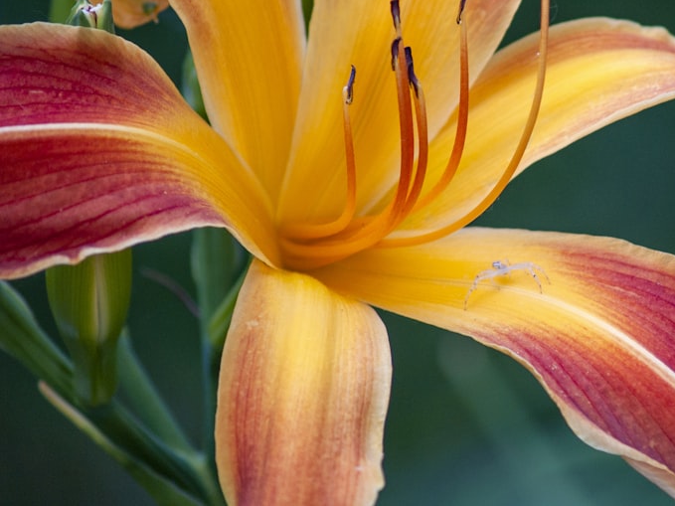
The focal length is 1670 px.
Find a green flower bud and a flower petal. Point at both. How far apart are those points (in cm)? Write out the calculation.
Green flower bud: pixel (92, 319), depth ~ 21.9 cm
Flower petal: pixel (624, 89), depth ~ 23.3 cm
Gap across the image ~ 7.7 cm
Depth gap = 23.3 - 21.9 = 1.4 cm
Straight-line distance = sqrt(gap across the image**2 + depth gap**2) = sqrt(7.7**2 + 1.4**2) = 7.8 cm
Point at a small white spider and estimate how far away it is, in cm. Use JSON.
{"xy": [505, 270], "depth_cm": 22.2}
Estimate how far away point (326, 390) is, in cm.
19.7
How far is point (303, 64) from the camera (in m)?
0.237
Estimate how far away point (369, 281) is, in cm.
22.6
